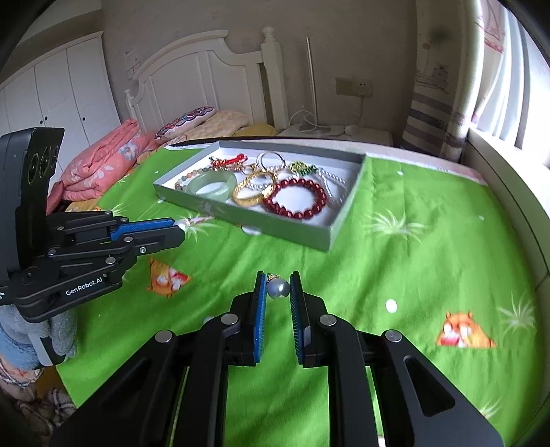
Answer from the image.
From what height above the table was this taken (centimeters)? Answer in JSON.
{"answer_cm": 15.1}
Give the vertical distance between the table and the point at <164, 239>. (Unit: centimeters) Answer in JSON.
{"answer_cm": 5.7}
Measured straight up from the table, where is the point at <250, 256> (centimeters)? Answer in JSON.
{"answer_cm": 0.0}
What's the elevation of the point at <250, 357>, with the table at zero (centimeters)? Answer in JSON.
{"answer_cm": 7.3}
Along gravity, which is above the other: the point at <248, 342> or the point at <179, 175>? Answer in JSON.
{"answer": "point at <248, 342>"}
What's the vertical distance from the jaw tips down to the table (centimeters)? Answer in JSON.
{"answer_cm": 3.9}
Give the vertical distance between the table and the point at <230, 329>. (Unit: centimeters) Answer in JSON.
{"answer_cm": 7.6}
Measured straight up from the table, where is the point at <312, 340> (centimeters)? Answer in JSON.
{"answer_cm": 7.1}
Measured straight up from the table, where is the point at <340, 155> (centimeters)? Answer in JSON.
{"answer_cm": 2.2}
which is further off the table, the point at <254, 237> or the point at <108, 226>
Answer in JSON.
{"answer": "point at <108, 226>"}
